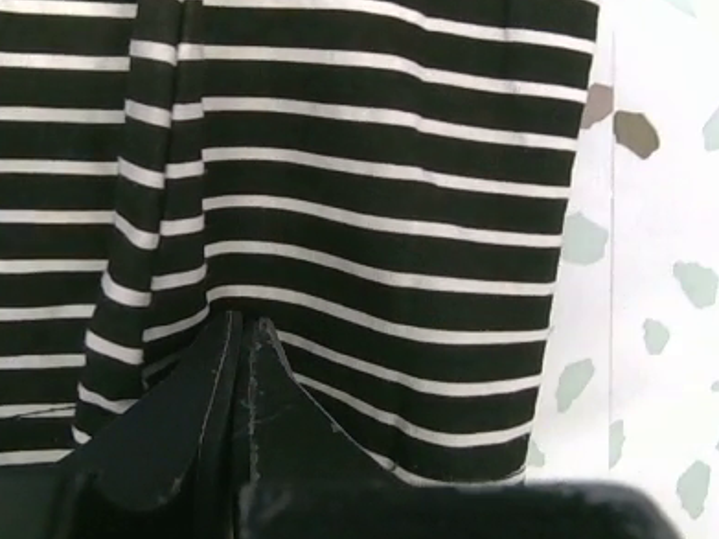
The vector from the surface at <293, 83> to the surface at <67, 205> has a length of 5 cm.
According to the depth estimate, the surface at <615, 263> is 17 cm from the camera.
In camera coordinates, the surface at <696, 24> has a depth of 16 cm.
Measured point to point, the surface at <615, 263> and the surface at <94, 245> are 12 cm apart.
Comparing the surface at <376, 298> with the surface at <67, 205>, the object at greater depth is the surface at <376, 298>.
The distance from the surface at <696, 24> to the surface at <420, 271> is 8 cm.
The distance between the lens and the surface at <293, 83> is 14 cm.
